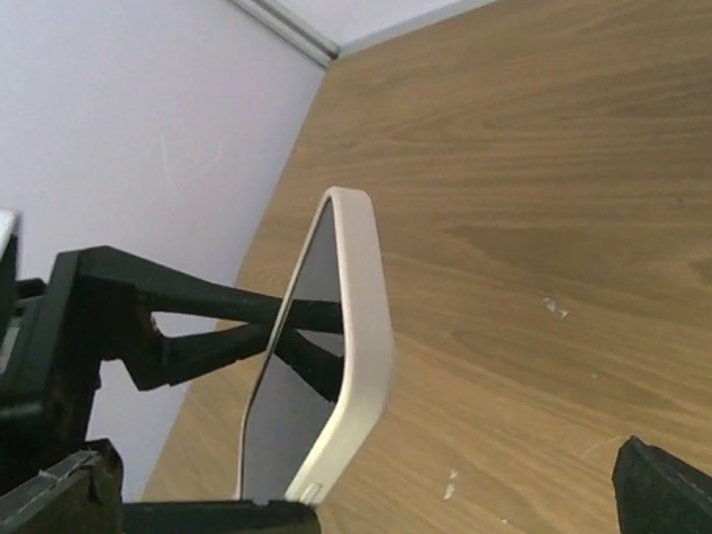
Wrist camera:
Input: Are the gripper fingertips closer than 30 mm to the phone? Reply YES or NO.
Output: NO
